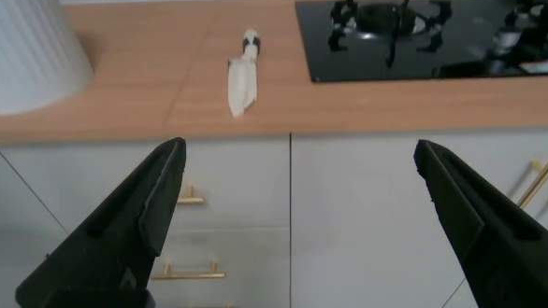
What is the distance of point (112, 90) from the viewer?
445mm

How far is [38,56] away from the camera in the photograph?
1.262 feet

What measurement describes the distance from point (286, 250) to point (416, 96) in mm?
406

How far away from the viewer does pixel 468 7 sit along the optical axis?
64.3 centimetres

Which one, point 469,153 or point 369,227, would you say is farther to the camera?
point 369,227

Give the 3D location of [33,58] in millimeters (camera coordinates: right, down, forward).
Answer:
(-299, -119, 379)

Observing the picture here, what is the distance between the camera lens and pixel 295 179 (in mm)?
472

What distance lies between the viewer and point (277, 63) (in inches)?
18.99

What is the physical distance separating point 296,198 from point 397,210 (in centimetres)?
19.1

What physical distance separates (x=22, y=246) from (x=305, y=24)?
70.8 cm

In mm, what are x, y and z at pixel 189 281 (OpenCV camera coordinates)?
(-202, 306, 727)

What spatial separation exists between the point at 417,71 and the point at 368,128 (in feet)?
0.50

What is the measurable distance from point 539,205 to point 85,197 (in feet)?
2.60

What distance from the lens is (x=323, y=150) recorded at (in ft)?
1.38

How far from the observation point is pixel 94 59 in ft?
1.73

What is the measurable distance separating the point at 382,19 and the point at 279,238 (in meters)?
0.47

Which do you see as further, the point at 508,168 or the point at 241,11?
the point at 241,11

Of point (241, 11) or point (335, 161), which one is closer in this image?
point (335, 161)

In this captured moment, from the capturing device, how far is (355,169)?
451 millimetres

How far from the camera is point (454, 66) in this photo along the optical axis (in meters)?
0.46

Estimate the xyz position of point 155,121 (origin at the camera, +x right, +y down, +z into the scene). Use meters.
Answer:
(-0.148, -0.040, 0.382)
